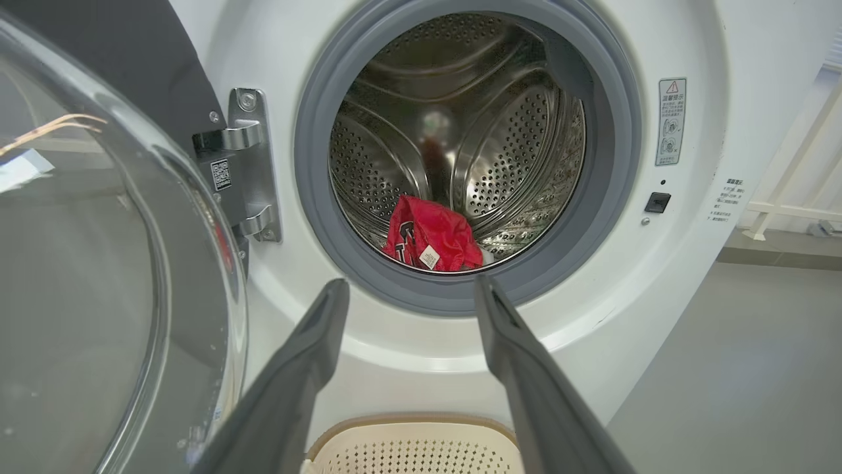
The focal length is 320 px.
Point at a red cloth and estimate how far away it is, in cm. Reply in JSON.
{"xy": [425, 224], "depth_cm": 46.2}
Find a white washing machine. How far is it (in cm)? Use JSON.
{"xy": [454, 84], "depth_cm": 53.7}
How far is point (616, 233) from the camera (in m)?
0.343
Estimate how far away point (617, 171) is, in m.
0.308
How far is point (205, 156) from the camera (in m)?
0.217
